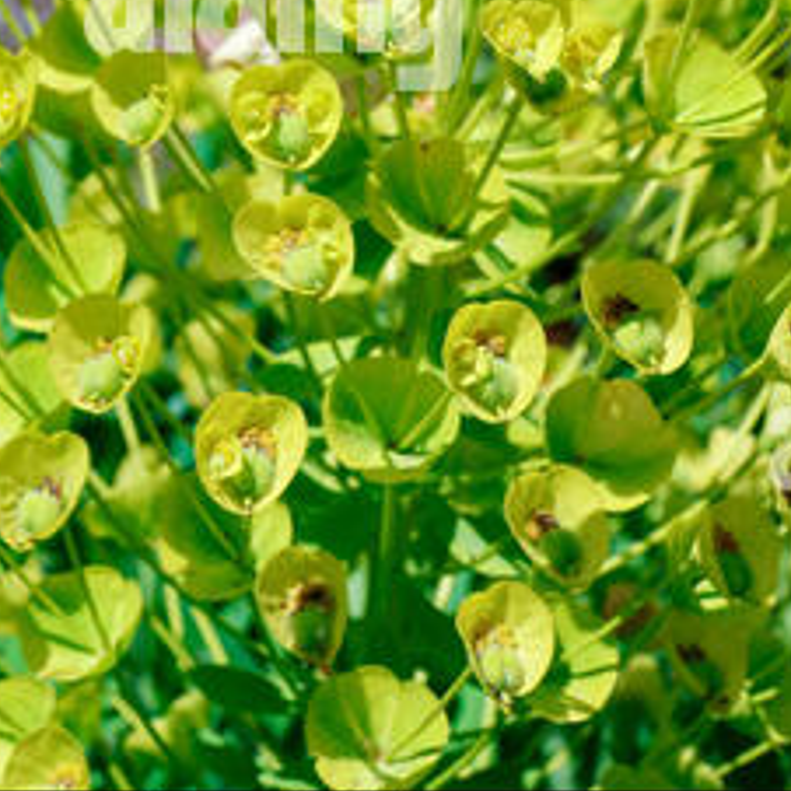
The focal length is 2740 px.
The green bract @ (372, 729) — how wide is it in reality in centimeters?
2.2 cm
